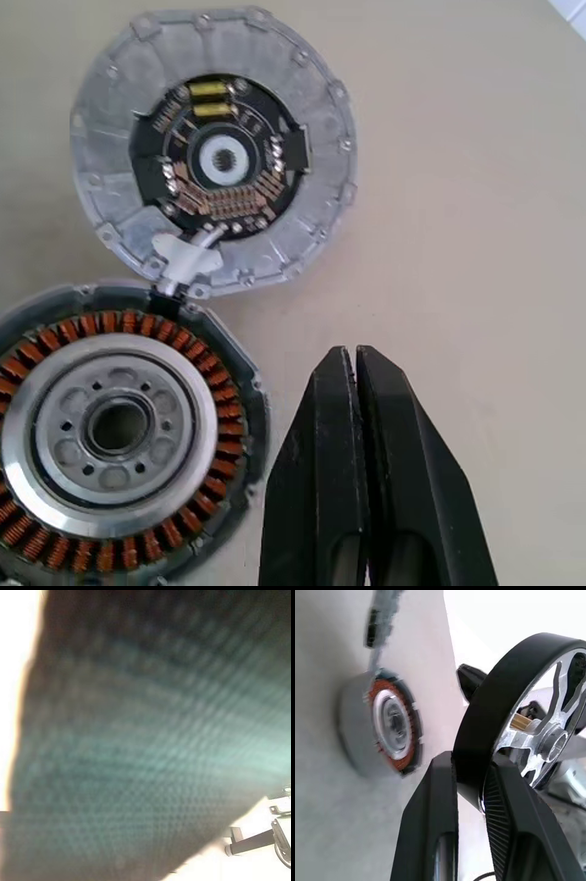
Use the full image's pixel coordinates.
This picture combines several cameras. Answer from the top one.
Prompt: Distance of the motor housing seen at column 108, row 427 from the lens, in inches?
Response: The motor housing seen at column 108, row 427 sits about 5.4 in away.

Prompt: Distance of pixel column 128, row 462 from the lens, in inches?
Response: Pixel column 128, row 462 sits about 5.2 in away.

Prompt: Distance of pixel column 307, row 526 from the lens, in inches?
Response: Pixel column 307, row 526 sits about 2.5 in away.

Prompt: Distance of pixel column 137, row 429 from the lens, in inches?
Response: Pixel column 137, row 429 sits about 5.4 in away.

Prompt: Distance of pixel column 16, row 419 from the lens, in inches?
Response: Pixel column 16, row 419 sits about 4.9 in away.

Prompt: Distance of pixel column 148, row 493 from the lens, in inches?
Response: Pixel column 148, row 493 sits about 5.1 in away.

